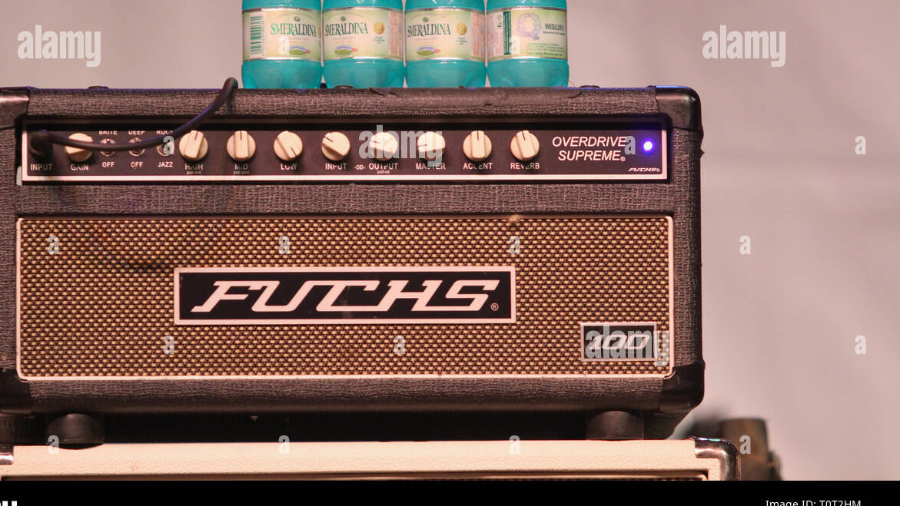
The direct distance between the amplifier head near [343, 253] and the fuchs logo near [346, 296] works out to 0.04 metres.
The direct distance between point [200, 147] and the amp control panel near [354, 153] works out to 0.13 metres.
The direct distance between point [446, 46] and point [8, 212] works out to 0.40 metres.
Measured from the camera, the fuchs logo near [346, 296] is 1.30 metres away.
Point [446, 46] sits 1.38 metres from the camera.
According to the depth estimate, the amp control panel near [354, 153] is 1.31 metres from the camera.
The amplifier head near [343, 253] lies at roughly 1.30 metres from the camera.
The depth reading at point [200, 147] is 1.30 metres.
